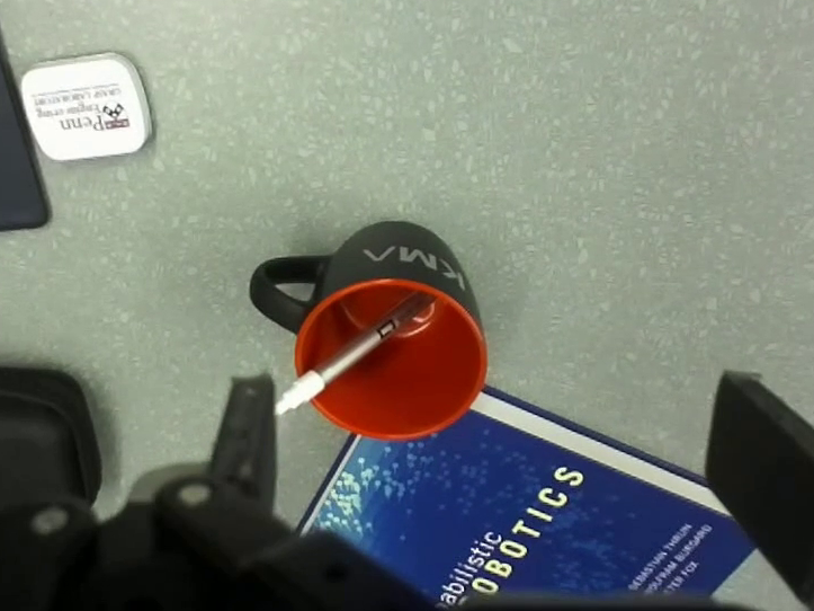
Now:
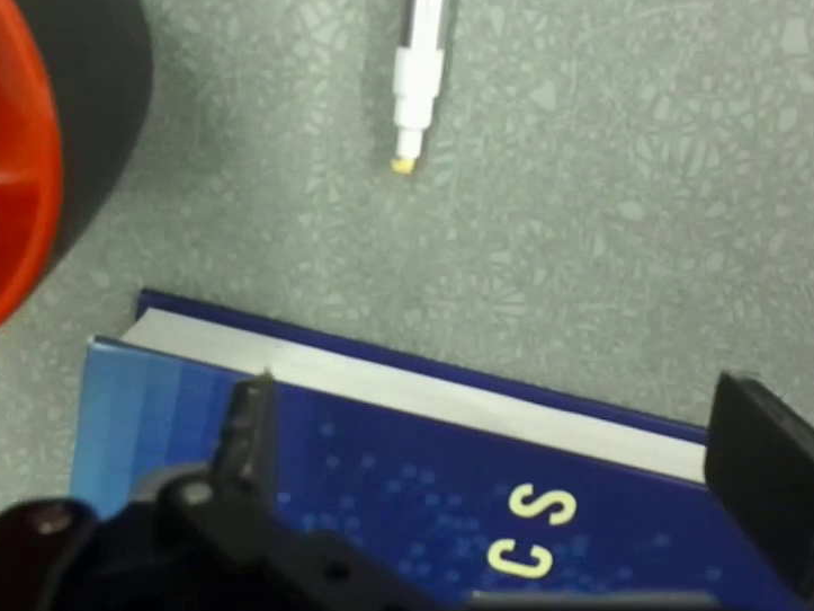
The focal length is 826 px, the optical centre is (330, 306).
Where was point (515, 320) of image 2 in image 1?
[567, 392]
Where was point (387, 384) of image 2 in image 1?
[510, 414]
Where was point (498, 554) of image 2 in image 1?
[544, 494]
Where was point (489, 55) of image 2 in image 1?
[585, 286]
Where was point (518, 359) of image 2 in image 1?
[565, 408]
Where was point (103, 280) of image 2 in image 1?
hidden
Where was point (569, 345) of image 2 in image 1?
[589, 406]
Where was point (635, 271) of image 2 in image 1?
[626, 381]
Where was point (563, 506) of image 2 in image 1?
[577, 478]
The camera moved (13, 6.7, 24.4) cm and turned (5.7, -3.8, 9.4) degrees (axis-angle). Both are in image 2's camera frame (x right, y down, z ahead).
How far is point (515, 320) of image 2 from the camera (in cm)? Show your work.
Match in image 1: (567, 392)
Lens distortion: small
Corrected for the turn = (567, 392) rotated by (-5.7, 3.8, -9.4) degrees = (649, 433)
Shift in x = 649 - 515 = 134 px
Pixels from centre = 649 - 330 = 319 px
Depth = (focal length * move right - pixels from centre * move ahead) / shift = (826 * 13 - 319 * 24.4) / 134 = (10738 - 7783.6) / 134 = 2954.4 / 134 = 22.0 cm
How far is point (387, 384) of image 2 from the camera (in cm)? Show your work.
Match in image 1: (510, 414)
Lens distortion: small
Corrected for the turn = (510, 414) rotated by (-5.7, 3.8, -9.4) degrees = (594, 465)
Shift in x = 594 - 387 = 207 px
Pixels from centre = 594 - 330 = 264 px
Depth = (focal length * move right - pixels from centre * move ahead) / shift = (826 * 13 - 264 * 24.4) / 207 = (10738 - 6441.6) / 207 = 4296.4 / 207 = 20.8 cm
